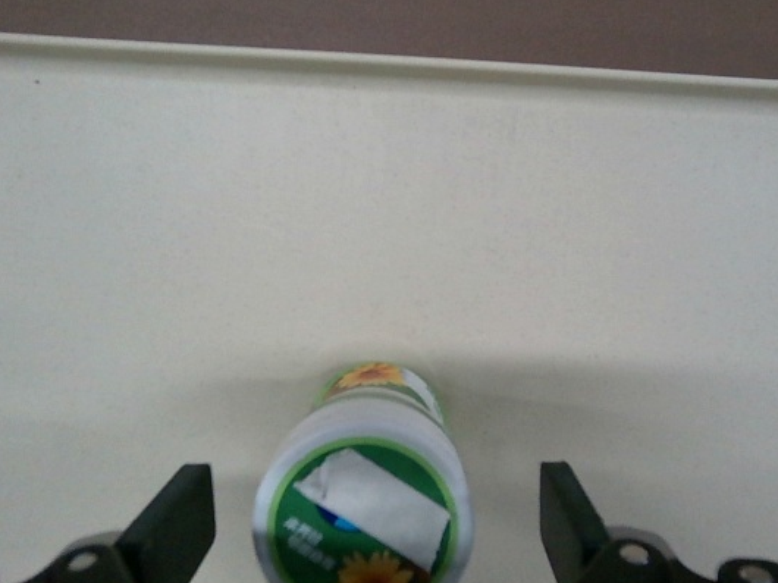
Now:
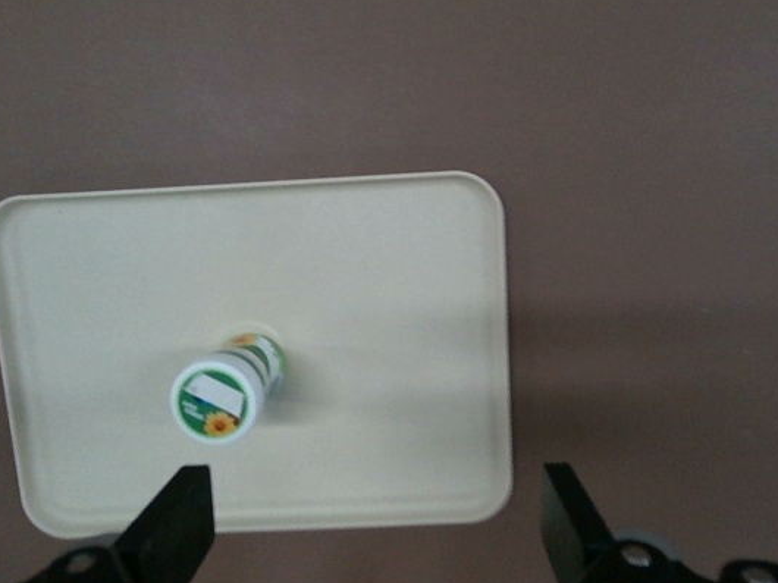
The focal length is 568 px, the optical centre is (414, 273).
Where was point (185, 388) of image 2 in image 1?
[299, 484]
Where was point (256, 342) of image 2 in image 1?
[406, 381]
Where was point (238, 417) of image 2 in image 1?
[426, 570]
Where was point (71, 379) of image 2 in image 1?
[4, 422]
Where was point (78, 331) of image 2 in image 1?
[35, 324]
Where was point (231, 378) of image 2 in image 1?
[420, 465]
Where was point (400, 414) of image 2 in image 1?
hidden
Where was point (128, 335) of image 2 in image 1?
[136, 343]
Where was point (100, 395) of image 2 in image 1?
[60, 460]
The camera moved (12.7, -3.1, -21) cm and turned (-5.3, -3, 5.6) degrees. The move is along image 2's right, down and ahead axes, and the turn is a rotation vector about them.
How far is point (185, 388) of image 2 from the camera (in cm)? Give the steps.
Match in image 1: (299, 484)
Lens distortion: small
With the camera's turn undone = (299, 484) rotated by (5.3, 3, -5.6) degrees = (350, 433)
Shift in x = 350 - 185 = 165 px
Pixels from centre = 350 - 414 = -64 px
Depth = (focal length * move right - pixels from centre * move ahead) / shift = (568 * 12.7 - (-64) * (-21)) / 165 = (7213.6 - 1344) / 165 = 5869.6 / 165 = 35.6 cm
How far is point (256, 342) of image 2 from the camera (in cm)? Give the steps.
Match in image 1: (406, 381)
Lens distortion: small
With the camera's turn undone = (406, 381) rotated by (5.3, 3, -5.6) degrees = (444, 326)
Shift in x = 444 - 256 = 188 px
Pixels from centre = 444 - 414 = 30 px
Depth = (focal length * move right - pixels from centre * move ahead) / shift = (568 * 12.7 - 30 * (-21)) / 188 = (7213.6 - (-630)) / 188 = 7843.6 / 188 = 41.7 cm
